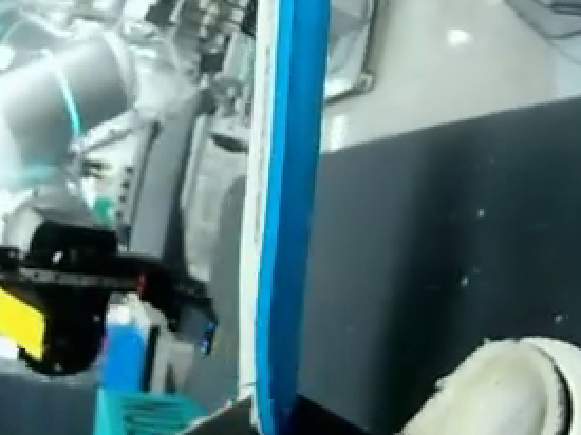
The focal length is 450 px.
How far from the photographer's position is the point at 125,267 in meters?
0.288

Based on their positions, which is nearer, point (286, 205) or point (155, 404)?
point (286, 205)

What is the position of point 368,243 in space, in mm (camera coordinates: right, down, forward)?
(64, 21, 364)

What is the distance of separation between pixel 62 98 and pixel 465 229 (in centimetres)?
35.6

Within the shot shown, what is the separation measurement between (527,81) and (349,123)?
938 millimetres

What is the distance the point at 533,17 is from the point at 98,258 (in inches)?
39.73

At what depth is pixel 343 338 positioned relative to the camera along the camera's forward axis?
0.363 m

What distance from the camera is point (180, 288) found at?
0.273m

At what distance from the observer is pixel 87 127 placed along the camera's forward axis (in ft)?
1.332

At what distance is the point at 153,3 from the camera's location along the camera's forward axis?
11.062 ft

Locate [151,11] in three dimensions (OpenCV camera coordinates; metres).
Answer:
(-1.157, -1.759, 3.374)

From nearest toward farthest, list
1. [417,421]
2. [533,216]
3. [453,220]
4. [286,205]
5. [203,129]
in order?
[286,205] → [417,421] → [533,216] → [453,220] → [203,129]

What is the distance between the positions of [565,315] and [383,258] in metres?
0.166

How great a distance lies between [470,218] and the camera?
0.883 feet

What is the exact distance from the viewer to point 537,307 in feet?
0.684

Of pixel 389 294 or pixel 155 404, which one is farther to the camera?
pixel 155 404

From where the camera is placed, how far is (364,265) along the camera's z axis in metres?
0.362

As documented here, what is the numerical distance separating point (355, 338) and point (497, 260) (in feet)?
0.477

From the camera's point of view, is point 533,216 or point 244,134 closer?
point 533,216

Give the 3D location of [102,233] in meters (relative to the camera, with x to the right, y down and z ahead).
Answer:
(-0.128, 0.010, 0.286)

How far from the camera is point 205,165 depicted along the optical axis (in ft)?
4.503

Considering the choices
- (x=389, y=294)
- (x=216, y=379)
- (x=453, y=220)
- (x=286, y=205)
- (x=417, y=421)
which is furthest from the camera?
(x=216, y=379)

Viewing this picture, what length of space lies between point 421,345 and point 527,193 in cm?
12.1
